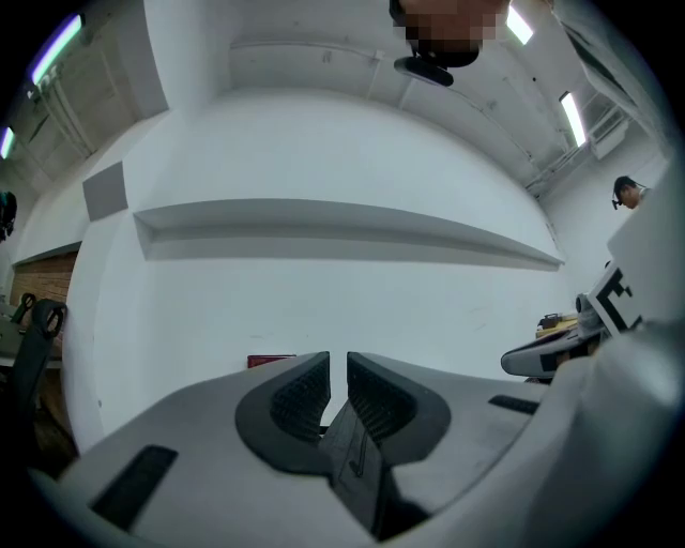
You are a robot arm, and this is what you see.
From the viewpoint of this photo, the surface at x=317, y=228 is 686 millimetres away.
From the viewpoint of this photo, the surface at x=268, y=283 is 570 millimetres away.
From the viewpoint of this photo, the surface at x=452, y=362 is 617 millimetres away.
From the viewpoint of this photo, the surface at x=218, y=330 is 475 millimetres away.
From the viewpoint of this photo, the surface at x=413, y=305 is 666 millimetres away.
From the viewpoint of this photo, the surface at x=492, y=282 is 853 millimetres away.
